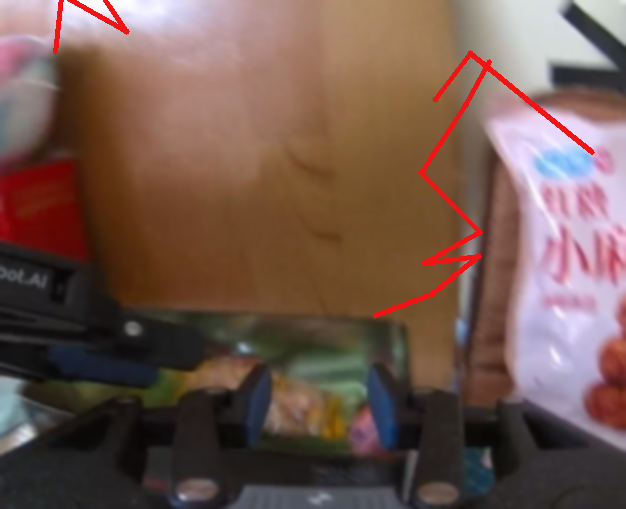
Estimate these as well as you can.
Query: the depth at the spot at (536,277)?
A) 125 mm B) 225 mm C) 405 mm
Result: B) 225 mm
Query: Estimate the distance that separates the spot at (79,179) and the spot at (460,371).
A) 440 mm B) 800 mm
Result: A) 440 mm
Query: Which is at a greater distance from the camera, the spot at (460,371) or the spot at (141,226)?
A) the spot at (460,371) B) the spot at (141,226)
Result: B) the spot at (141,226)
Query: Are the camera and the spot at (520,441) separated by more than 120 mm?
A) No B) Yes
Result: A) No
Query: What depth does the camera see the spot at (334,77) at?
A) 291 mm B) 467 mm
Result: A) 291 mm
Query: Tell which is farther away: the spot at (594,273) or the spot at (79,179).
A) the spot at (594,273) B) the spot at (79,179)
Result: B) the spot at (79,179)
